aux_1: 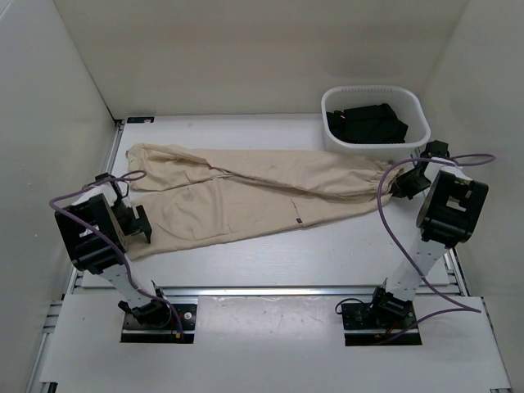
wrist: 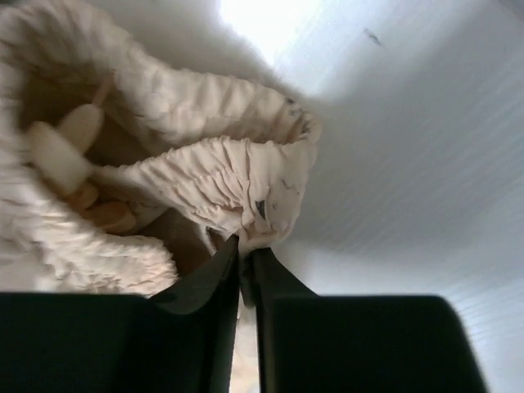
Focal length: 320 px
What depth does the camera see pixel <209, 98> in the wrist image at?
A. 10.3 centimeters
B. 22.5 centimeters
A. 10.3 centimeters
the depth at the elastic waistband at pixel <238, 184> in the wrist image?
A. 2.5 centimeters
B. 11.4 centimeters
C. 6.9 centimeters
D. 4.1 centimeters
B. 11.4 centimeters
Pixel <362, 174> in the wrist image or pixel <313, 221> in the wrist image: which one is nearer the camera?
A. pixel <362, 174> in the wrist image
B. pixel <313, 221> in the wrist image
A. pixel <362, 174> in the wrist image
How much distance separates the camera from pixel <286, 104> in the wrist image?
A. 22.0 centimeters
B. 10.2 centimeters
B. 10.2 centimeters
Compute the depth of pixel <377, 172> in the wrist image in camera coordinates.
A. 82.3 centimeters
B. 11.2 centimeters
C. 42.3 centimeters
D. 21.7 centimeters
B. 11.2 centimeters
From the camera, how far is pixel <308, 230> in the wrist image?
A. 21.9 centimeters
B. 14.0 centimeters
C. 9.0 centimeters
B. 14.0 centimeters
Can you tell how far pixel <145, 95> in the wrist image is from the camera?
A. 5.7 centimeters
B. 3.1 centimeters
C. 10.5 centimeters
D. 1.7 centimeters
C. 10.5 centimeters
